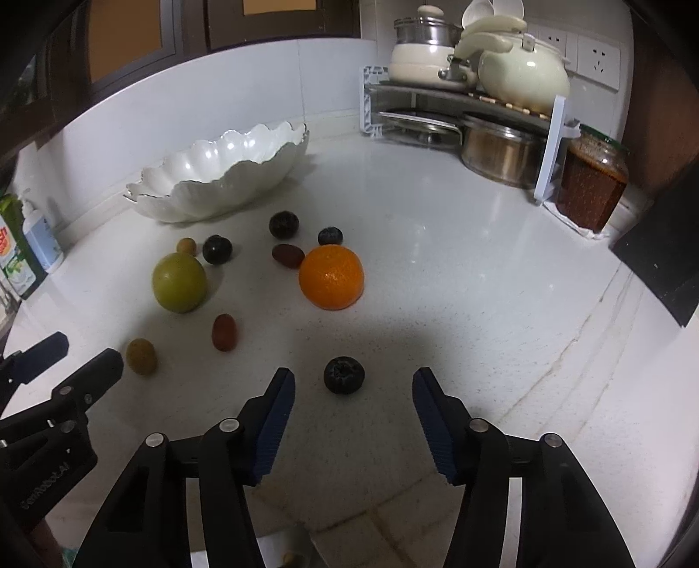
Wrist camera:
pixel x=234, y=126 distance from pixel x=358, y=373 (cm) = 53.2
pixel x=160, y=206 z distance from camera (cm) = 22.8
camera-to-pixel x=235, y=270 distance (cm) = 22.1
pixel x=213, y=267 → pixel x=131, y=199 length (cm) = 17.0
